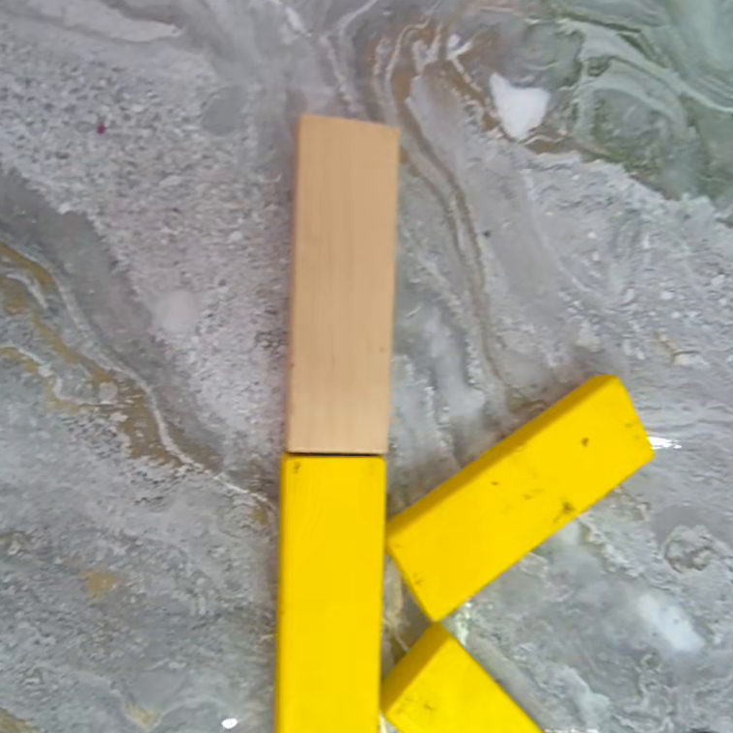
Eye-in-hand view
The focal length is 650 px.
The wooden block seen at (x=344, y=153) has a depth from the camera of 0.185m.
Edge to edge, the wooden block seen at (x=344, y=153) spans 0.029m.
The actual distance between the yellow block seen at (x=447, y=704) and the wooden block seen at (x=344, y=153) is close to 0.156m.
